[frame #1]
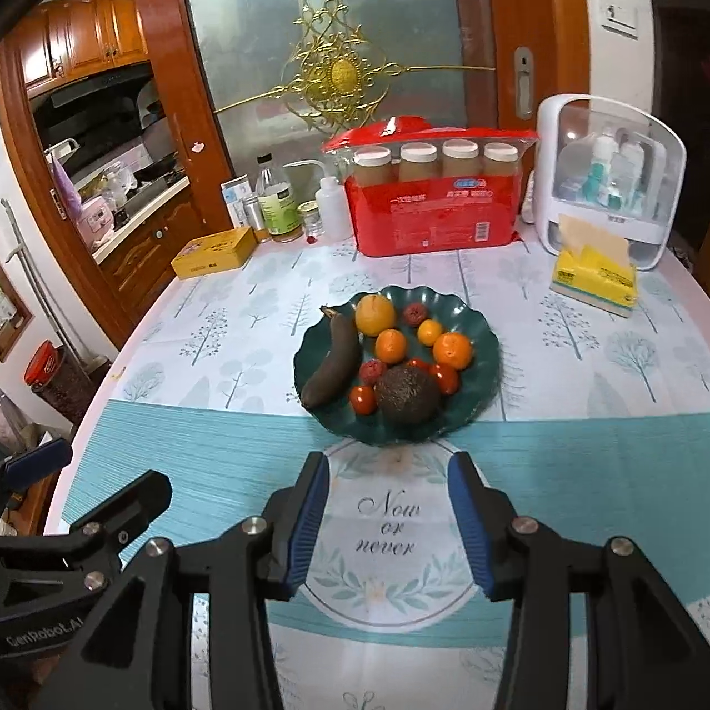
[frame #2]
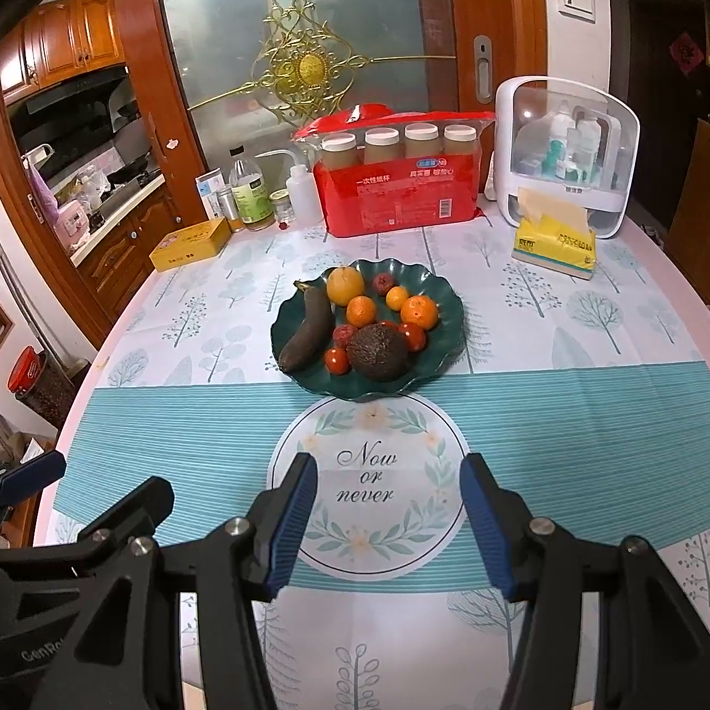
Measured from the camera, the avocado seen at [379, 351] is 33.7 centimeters away.
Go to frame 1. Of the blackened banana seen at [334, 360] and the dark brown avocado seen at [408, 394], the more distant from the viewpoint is the blackened banana.
